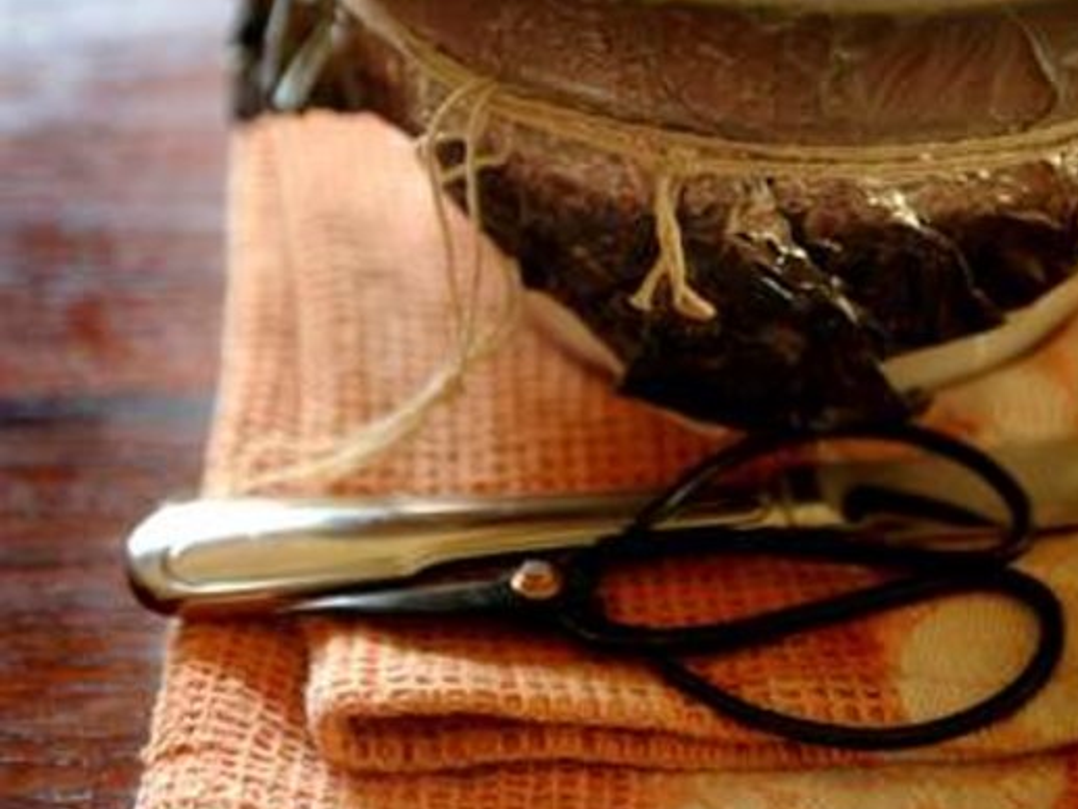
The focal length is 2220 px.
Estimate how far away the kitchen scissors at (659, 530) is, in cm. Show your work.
Opposite edges: (290, 613), (1023, 569)
Actual span across the view: about 14.9 cm
Span in the image = sqrt((1023 - 290)^2 + (613 - 569)^2) = 734 px
Distance from the camera = focal length * actual span / span in the image = 2220 * 14.9 / 734 = 45.1 cm
